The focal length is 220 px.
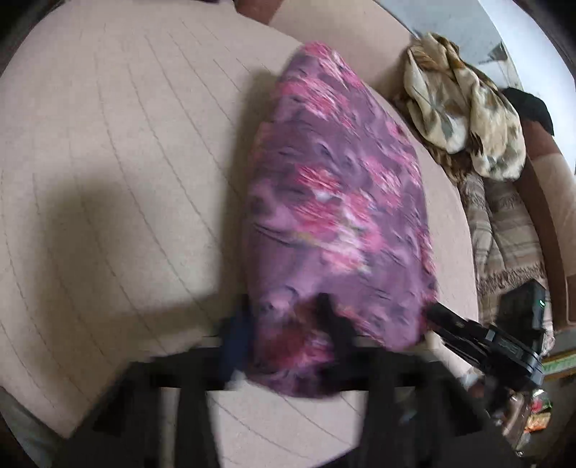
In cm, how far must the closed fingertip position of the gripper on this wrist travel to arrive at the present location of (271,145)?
9.6

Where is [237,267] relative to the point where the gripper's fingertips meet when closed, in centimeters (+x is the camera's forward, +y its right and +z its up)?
(1.0, -3.1, 1.8)

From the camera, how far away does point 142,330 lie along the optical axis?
0.098 m

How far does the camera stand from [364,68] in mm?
396

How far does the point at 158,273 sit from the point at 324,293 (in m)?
0.094

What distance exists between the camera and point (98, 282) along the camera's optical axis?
9.0cm

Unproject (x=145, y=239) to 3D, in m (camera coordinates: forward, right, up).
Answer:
(0.113, -0.084, 0.001)

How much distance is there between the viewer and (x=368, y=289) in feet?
0.458

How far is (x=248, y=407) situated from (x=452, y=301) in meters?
0.387

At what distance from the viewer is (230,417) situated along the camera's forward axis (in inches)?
4.03

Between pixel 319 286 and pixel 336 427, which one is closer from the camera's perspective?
pixel 319 286

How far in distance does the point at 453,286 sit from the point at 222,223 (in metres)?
0.414

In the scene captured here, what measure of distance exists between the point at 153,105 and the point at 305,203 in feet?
0.498

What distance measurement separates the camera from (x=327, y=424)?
0.137m

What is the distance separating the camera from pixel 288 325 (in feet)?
0.337

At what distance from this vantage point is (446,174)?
1.603 feet

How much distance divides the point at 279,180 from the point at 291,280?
5.6 centimetres

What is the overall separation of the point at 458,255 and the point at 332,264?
17.01 inches

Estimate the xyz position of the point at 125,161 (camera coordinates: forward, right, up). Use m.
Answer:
(0.116, -0.111, 0.055)

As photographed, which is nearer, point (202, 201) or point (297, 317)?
point (297, 317)

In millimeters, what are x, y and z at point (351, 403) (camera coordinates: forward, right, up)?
(152, 57, -143)

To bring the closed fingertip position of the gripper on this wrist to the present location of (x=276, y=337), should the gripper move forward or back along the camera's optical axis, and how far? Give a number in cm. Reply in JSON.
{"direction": "back", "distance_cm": 3.1}

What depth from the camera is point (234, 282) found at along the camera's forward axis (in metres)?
0.136

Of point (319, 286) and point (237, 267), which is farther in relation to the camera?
point (237, 267)

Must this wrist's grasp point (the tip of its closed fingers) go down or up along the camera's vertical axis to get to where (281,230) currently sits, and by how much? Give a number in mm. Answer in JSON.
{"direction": "up", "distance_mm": 40}
